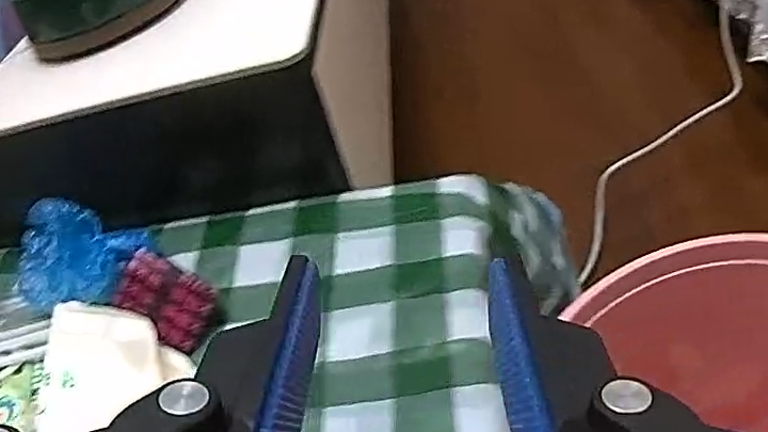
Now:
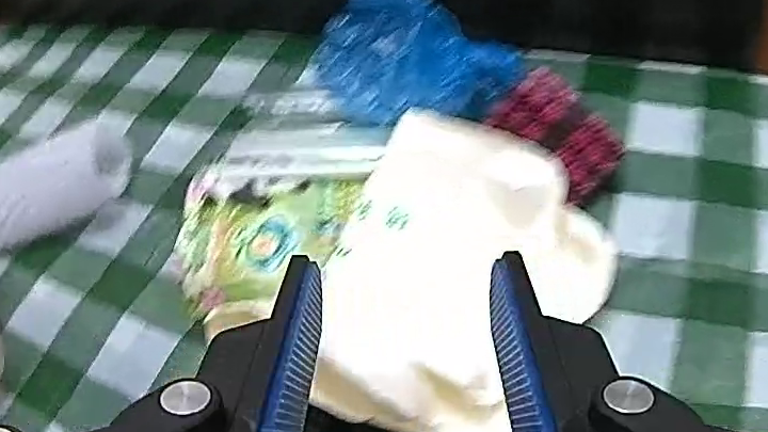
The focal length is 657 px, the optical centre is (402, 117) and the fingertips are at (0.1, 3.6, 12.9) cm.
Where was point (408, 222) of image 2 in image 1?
[74, 382]
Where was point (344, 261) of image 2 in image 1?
[42, 418]
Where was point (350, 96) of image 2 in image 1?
[37, 294]
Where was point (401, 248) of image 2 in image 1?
[74, 400]
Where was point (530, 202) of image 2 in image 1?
[140, 350]
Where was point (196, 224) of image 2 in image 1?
out of view
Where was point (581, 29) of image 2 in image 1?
[208, 194]
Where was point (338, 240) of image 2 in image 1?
[38, 404]
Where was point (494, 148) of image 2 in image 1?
[113, 319]
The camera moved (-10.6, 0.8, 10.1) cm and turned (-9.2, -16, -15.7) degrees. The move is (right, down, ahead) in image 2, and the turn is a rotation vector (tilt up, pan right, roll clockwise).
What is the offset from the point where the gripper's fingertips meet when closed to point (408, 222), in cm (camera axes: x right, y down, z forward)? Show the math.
Match in image 1: (74, 382)
Lens distortion: too large to triangulate
Estimated depth ≈ 23.8 cm
Right of the camera = (x − centre x) × depth / focal length = (408 − 402) × 23.8 / 657 = 0.2 cm
Down from the camera = (y − centre y) × depth / focal length = (222 − 117) × 23.8 / 657 = 3.8 cm
From the fingertips = (right, down, depth) − fingertips = (0.2, 3.8, 23.8) − (0.1, 3.6, 12.9) = (0.1, 0.2, 10.9) cm
Between the fingers? no
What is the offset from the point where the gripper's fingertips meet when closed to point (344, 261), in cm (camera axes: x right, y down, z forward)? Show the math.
Match in image 1: (42, 418)
Lens distortion: too large to triangulate
Estimated depth ≈ 23.6 cm
Right of the camera ≈ -2.2 cm
Down from the camera ≈ 5.3 cm
From the fingertips = (right, down, depth) − fingertips = (-2.2, 5.3, 23.6) − (0.1, 3.6, 12.9) = (-2.3, 1.7, 10.7) cm
Between the fingers? no
